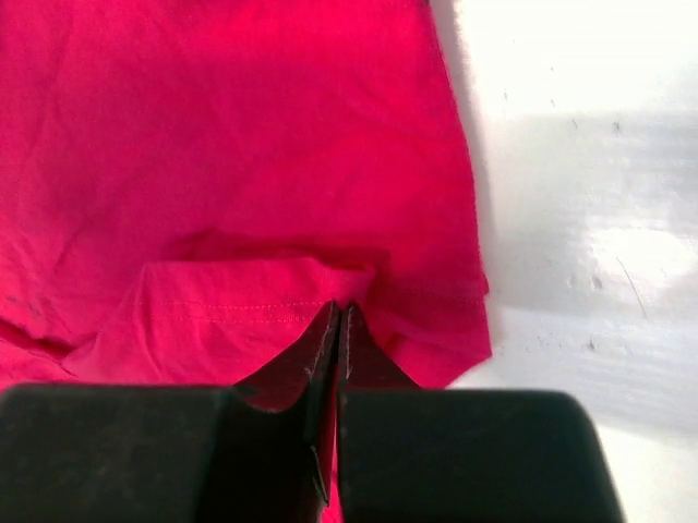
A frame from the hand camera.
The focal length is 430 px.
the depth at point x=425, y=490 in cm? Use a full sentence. The camera sees point x=425, y=490 at a depth of 2.9 centimetres.
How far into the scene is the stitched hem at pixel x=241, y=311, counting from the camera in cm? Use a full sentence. Relative to the camera, the stitched hem at pixel x=241, y=311 sits at a depth of 17.5 centimetres.
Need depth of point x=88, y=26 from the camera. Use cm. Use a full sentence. From where the picture was taken, point x=88, y=26 is about 14.7 centimetres away.
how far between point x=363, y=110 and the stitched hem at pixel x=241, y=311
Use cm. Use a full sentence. Going straight from point x=363, y=110 to the stitched hem at pixel x=241, y=311 covers 9.5 centimetres.
